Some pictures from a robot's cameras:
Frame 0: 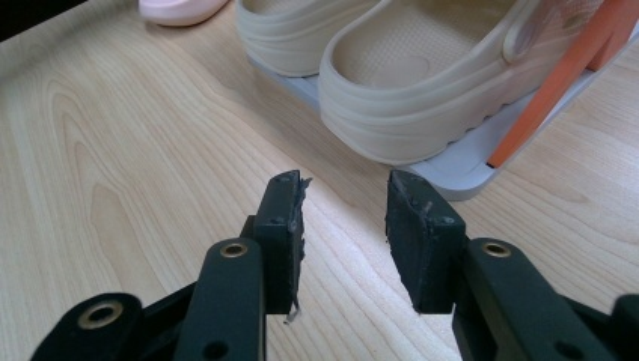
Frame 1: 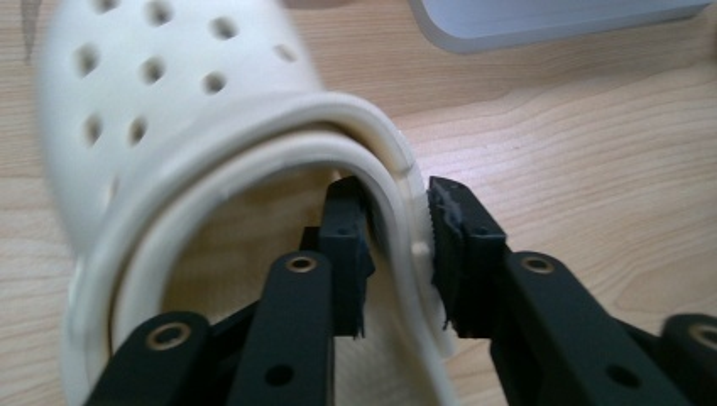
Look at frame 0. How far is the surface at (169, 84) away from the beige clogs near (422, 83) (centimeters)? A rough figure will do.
I'd say 24 centimeters.
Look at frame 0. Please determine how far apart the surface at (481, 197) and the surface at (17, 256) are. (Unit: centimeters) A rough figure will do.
Roughly 30 centimeters in a straight line.
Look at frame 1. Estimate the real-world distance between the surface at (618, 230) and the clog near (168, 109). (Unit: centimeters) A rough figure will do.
23 centimeters
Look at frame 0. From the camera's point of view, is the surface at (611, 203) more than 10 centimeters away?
yes
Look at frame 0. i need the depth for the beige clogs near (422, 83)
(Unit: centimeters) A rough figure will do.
Depth: 16 centimeters.
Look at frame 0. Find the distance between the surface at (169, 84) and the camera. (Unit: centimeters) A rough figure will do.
30 centimeters, roughly.
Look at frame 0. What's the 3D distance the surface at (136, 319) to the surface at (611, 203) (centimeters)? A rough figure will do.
Looks like 23 centimeters.
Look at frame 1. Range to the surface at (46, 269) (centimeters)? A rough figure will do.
Depth: 14 centimeters.
